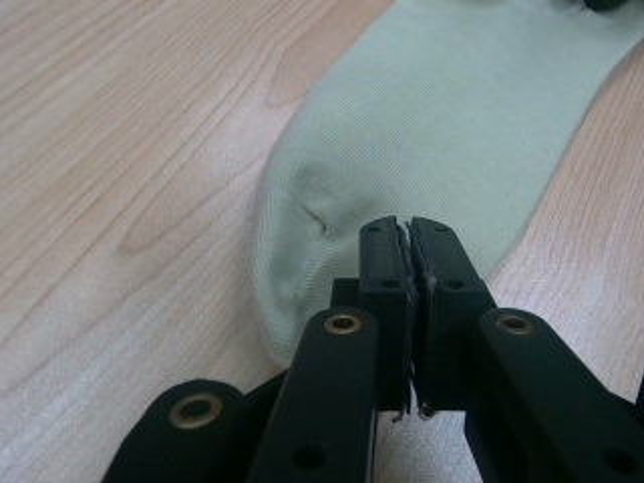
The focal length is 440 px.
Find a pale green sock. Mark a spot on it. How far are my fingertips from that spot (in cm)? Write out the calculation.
Where the fingertips would meet: at (399, 270), depth ~ 11.4 cm
Pale green sock: at (435, 123), depth ~ 13.7 cm
Ahead = object depth - fingertip depth = 13.7 - 11.4 = 2.3 cm
Right of the fingertips ~ 1.3 cm
Down from the fingertips ~ -4.5 cm
Straight-line distance = sqrt(ahead**2 + right**2 + down**2) = sqrt(2.3**2 + 1.3**2 + (-4.5)**2) = 5.2 cm
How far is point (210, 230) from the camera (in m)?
0.113
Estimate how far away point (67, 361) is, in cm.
9.5
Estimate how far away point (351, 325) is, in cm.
7.1
